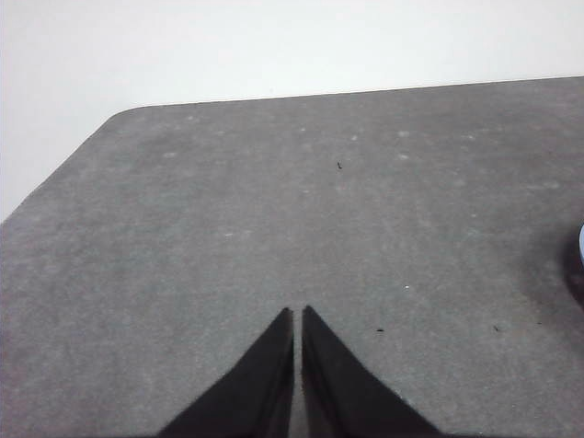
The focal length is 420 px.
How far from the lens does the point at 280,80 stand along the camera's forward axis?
0.69 meters

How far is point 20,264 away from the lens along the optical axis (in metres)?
0.36

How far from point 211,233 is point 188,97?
0.40 m

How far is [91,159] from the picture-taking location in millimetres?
536

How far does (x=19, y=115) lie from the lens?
0.71 m

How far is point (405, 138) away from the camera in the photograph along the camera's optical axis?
0.53 m

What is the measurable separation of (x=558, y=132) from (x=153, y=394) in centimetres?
52.8

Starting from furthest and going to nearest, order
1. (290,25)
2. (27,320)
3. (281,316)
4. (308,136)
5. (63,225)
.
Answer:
1. (290,25)
2. (308,136)
3. (63,225)
4. (27,320)
5. (281,316)

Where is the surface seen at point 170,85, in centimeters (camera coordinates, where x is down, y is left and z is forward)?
(-21.9, 19.8, 69.0)

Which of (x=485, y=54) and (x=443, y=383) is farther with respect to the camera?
(x=485, y=54)

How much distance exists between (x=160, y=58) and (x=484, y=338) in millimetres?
619

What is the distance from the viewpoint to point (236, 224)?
38.6cm

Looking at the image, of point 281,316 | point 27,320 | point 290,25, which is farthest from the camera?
point 290,25

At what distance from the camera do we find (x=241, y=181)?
1.500 feet

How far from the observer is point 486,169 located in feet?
1.45

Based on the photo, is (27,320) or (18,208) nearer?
(27,320)

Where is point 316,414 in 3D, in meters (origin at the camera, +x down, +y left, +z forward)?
(0.044, -0.006, 0.094)

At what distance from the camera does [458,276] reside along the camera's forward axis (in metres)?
0.31

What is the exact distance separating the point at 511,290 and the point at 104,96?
2.186ft

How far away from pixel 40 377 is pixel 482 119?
22.11 inches

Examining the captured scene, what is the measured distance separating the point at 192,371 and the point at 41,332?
4.61 inches

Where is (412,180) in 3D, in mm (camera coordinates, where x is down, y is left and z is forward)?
(-40, -126, 434)
